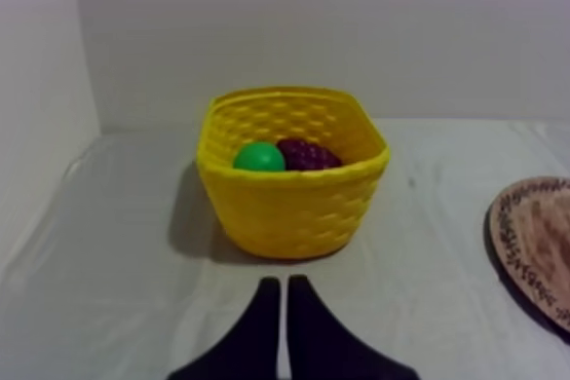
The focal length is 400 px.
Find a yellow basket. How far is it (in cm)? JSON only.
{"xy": [290, 212], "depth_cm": 35.7}
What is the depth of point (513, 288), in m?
0.34
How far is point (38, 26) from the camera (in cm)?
48.0
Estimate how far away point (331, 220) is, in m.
0.37
